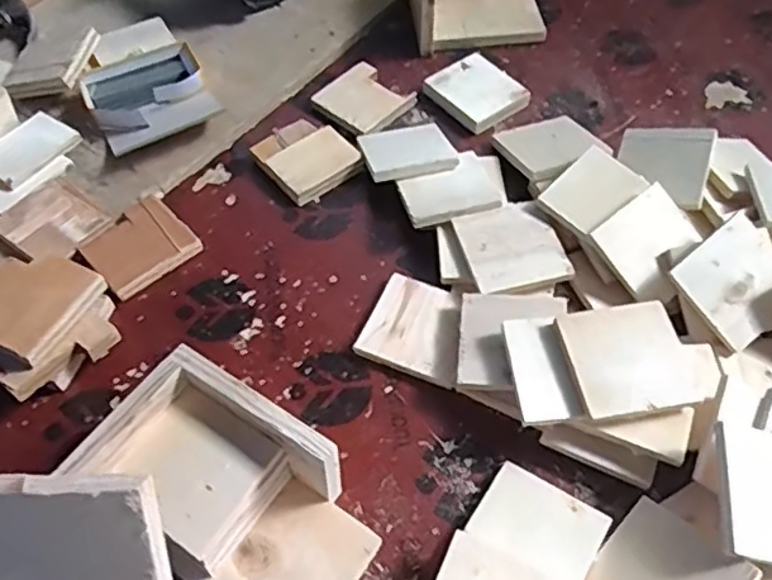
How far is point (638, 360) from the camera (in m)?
0.547
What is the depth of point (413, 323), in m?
0.623
